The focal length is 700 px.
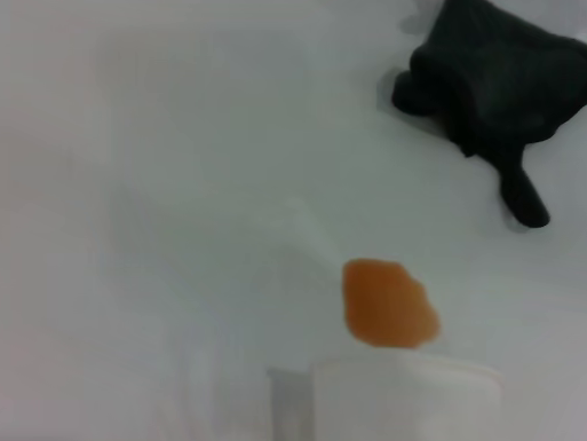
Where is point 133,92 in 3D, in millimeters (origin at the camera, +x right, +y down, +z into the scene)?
(-77, -62, 339)

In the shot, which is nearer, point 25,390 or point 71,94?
point 25,390

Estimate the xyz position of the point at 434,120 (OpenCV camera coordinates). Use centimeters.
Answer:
(7.7, -5.4, 38.2)

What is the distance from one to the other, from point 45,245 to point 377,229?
15.1 centimetres

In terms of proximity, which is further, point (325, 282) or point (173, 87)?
point (173, 87)

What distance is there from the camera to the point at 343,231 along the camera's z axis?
33.3cm

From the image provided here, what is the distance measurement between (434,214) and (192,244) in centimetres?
12.4

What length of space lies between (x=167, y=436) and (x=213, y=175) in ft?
0.399

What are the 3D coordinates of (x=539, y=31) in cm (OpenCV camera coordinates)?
(14.6, -11.2, 41.9)

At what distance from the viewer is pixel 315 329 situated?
305 mm

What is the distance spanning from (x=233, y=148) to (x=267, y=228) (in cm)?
4.5

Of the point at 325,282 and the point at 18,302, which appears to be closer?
the point at 18,302

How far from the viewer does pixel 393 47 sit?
0.401 m

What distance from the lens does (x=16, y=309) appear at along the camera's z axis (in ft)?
0.906

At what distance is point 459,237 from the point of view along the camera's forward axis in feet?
1.146

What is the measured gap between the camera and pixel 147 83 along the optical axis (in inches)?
13.54

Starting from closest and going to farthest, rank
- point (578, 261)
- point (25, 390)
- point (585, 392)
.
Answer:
point (25, 390)
point (585, 392)
point (578, 261)

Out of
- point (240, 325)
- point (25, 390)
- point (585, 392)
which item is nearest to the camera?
point (25, 390)

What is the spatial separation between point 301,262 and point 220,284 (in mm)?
40

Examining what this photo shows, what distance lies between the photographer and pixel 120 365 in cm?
27.6

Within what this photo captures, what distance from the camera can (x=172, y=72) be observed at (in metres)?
0.351

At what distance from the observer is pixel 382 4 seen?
41.5 centimetres

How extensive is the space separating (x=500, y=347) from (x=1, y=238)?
0.739 feet
